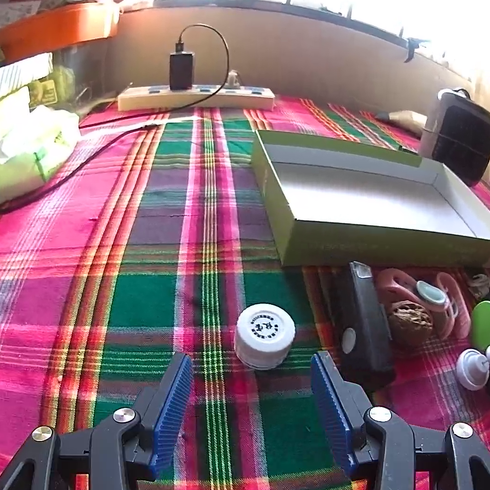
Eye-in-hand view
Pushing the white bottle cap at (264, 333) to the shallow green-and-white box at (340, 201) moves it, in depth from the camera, farther
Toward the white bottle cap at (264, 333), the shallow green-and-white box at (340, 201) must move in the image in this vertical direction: down.
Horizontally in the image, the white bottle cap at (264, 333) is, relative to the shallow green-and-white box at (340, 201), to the left.
